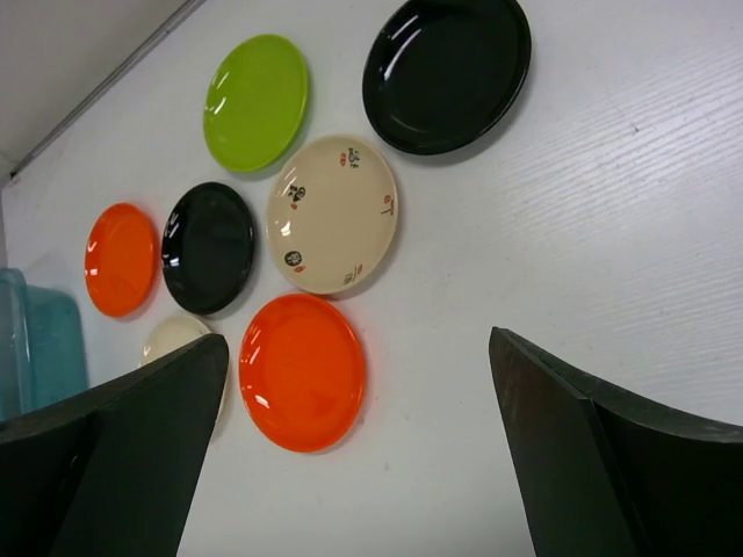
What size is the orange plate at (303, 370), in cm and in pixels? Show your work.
True size: about 15.0 cm
Edges: (302, 294), (302, 451)
Size in the image = 451 - 294 = 157 px
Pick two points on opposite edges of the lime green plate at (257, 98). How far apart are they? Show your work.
True size: about 14.9 cm
Edges: (243, 171), (268, 35)
Size in the image = sqrt((268 - 243)^2 + (171 - 35)^2) = 138 px
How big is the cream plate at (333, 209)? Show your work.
True size: about 15.3 cm
Edges: (333, 136), (333, 293)
Size in the image = 293 - 136 = 157 px
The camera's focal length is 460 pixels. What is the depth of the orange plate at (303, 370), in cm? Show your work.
Distance from the camera = focal length * true size / size in the image = 460 * 15.0 / 157 = 43.9 cm
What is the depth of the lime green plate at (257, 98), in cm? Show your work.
Distance from the camera = focal length * true size / size in the image = 460 * 14.9 / 138 = 49.7 cm
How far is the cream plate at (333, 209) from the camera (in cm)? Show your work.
Distance from the camera = focal length * true size / size in the image = 460 * 15.3 / 157 = 44.8 cm
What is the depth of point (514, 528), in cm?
34.7
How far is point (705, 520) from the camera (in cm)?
5.6
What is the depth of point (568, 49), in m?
0.349
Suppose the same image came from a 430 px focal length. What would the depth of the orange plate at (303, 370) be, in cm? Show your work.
Distance from the camera = focal length * true size / size in the image = 430 * 15.0 / 157 = 41.1 cm
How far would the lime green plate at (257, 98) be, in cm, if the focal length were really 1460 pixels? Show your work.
Distance from the camera = focal length * true size / size in the image = 1460 * 14.9 / 138 = 157.6 cm
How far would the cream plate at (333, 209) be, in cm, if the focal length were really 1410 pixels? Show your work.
Distance from the camera = focal length * true size / size in the image = 1410 * 15.3 / 157 = 137.4 cm
